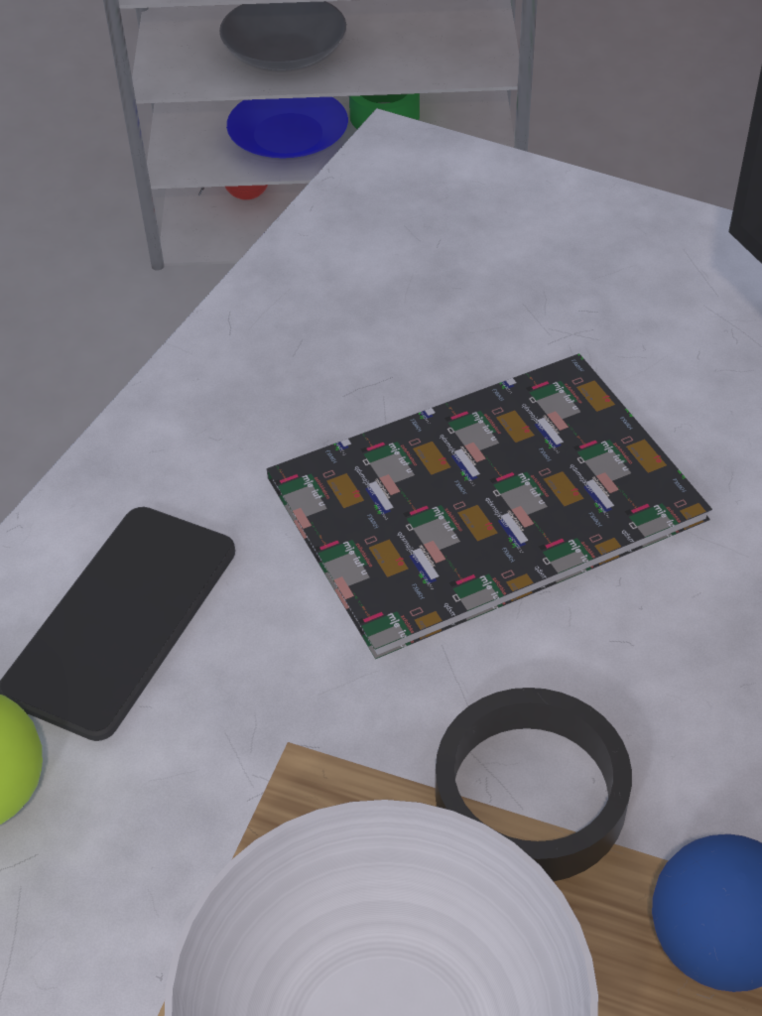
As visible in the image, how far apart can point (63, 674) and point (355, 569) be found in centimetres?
16.6

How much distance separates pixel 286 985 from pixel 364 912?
4.8 centimetres

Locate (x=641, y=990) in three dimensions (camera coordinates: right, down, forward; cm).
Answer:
(11.6, 21.6, 65.1)

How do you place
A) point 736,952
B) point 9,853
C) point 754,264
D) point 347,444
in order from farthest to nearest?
1. point 754,264
2. point 347,444
3. point 9,853
4. point 736,952

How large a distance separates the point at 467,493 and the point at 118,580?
0.20 meters

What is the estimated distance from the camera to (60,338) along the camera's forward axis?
83.66 inches

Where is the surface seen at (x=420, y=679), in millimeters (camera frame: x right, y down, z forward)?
(21, 90, 763)

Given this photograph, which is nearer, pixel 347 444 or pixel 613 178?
pixel 347 444

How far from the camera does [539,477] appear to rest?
841mm

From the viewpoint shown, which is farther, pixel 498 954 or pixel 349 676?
pixel 349 676

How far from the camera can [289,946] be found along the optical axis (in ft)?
2.15

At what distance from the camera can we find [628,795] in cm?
68.8

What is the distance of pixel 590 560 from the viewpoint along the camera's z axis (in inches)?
31.54

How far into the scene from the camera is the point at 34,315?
216.0cm

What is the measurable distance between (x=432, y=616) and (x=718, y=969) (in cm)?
24.3

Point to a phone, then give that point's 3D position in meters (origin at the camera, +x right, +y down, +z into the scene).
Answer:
(117,623), at (-0.141, 0.062, 0.781)

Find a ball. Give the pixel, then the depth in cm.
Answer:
(713, 912), 61.0 cm

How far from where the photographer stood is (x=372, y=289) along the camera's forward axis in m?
0.97

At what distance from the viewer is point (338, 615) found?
0.79m
